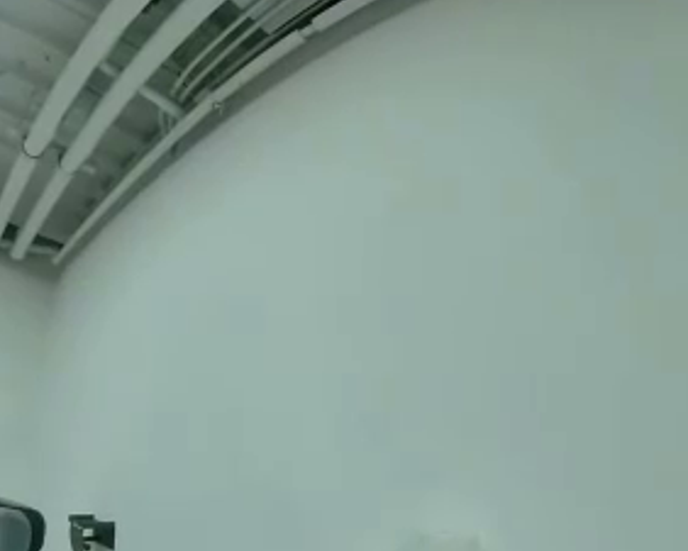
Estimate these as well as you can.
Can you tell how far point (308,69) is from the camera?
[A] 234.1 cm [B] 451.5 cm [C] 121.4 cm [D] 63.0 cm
C
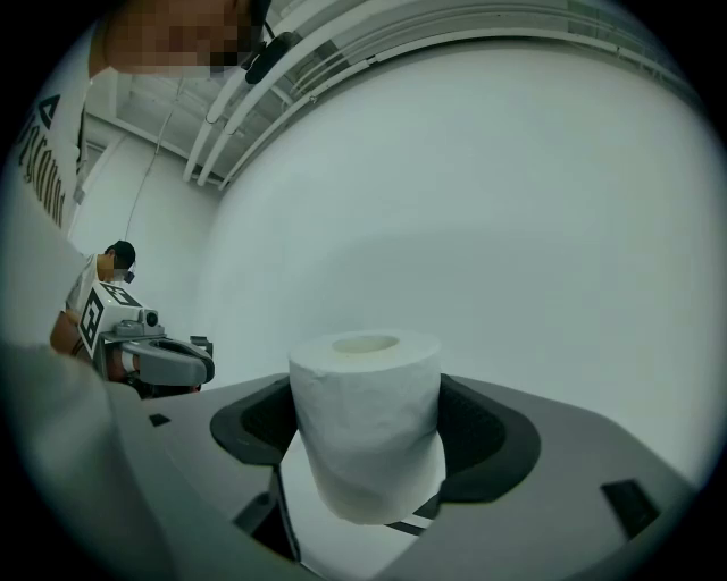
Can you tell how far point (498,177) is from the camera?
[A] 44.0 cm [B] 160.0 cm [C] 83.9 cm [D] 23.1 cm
D
